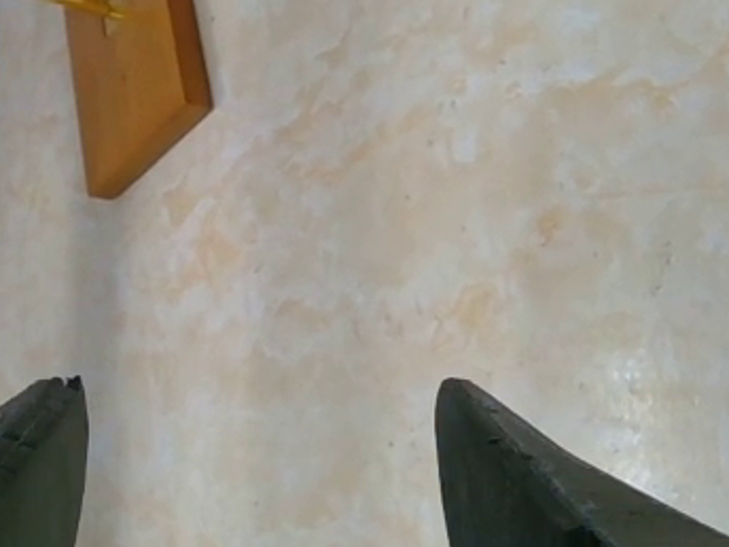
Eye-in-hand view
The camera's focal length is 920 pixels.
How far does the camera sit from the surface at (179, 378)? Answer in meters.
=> 0.53 meters
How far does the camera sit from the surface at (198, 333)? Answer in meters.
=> 0.52 meters
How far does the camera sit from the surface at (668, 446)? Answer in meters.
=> 0.32 meters
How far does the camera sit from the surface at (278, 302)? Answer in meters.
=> 0.47 meters
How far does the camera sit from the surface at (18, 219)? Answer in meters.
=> 0.71 meters
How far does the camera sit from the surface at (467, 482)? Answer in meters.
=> 0.13 meters
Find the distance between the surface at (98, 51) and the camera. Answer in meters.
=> 0.59 meters
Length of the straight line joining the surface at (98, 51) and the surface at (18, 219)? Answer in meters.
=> 0.19 meters
